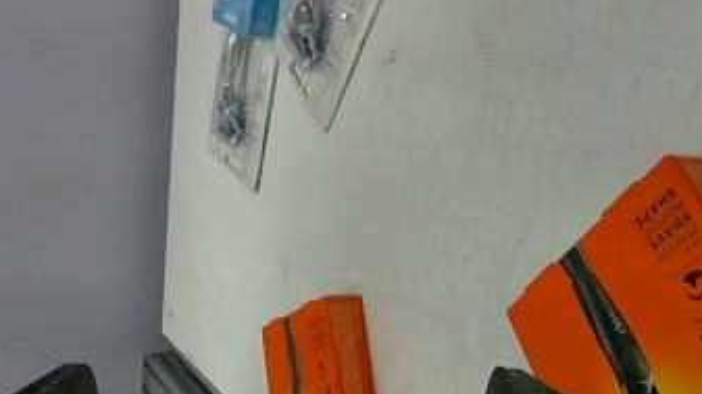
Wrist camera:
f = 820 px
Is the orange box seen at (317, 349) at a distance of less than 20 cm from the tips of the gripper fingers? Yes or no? No
